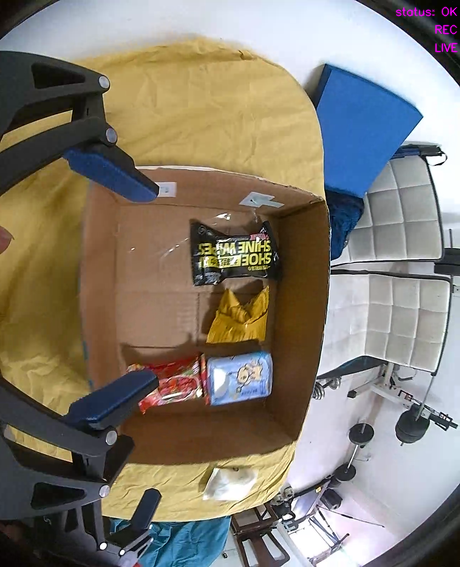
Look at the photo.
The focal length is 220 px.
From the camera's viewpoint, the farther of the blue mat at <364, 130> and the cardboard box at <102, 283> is the blue mat.
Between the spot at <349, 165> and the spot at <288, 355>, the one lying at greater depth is the spot at <349, 165>.
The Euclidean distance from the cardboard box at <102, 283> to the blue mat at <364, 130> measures 629 millimeters.
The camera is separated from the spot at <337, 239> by 655 millimeters.
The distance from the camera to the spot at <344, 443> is 1549 millimeters.
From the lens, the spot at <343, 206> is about 601 millimeters away.
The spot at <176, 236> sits 272 millimeters from the camera.
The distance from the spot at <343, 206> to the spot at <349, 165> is 155 millimeters.
